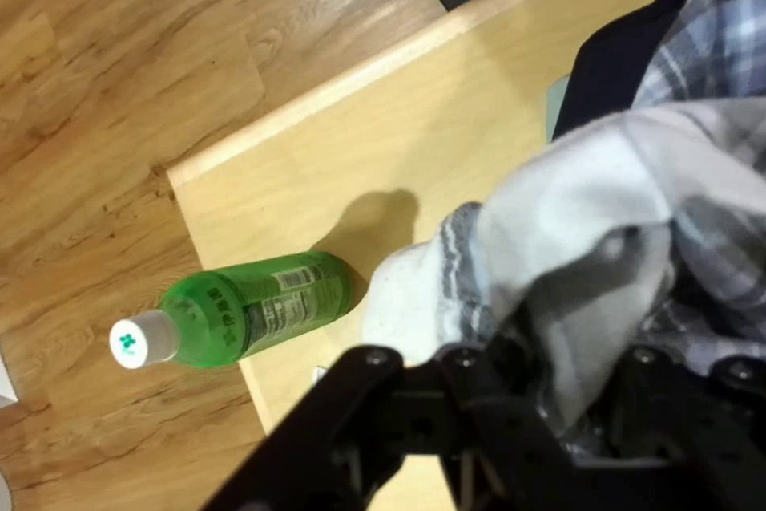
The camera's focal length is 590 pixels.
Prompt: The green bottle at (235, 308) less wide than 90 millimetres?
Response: Yes.

